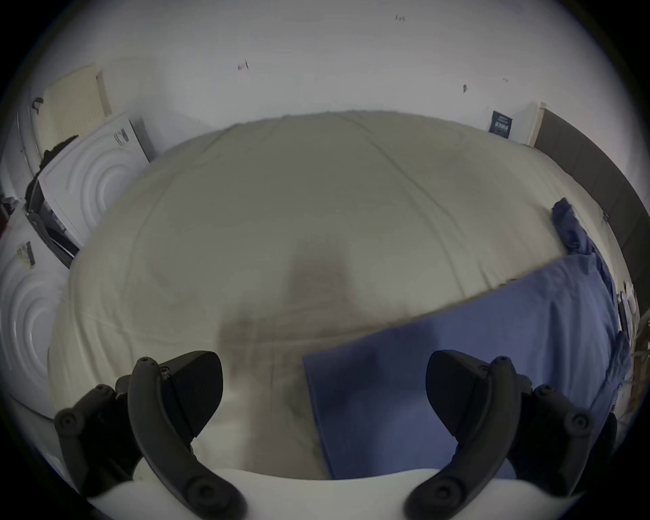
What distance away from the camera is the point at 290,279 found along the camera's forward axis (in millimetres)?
152

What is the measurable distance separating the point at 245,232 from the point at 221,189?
11.5 centimetres

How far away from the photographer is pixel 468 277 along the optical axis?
0.461 ft

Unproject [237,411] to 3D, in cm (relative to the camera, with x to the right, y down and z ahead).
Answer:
(-6.0, 10.3, 9.6)

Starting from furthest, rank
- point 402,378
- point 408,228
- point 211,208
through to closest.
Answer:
point 211,208
point 408,228
point 402,378

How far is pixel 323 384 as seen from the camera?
108 millimetres

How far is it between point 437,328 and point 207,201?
29.9cm

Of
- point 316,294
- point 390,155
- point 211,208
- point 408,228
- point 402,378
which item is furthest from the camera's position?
point 390,155

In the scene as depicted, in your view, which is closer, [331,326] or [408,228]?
[331,326]

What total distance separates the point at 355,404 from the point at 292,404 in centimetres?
4.0

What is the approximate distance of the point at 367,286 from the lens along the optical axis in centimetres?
14.5

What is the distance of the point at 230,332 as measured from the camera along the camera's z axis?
129 millimetres

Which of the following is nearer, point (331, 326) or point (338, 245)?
point (331, 326)

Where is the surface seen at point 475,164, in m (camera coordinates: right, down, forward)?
(0.288, -0.186, 0.264)

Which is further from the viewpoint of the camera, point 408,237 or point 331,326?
point 408,237

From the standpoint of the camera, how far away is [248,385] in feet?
0.351

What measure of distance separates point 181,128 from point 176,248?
36.99 inches

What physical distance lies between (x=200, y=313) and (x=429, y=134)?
53.3 cm

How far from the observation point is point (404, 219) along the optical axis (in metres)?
0.182

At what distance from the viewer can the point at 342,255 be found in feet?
0.531

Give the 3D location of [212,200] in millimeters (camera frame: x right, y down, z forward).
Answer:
(-154, -82, 226)

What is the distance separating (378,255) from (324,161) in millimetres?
180

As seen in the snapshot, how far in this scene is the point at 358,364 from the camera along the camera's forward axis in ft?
0.374
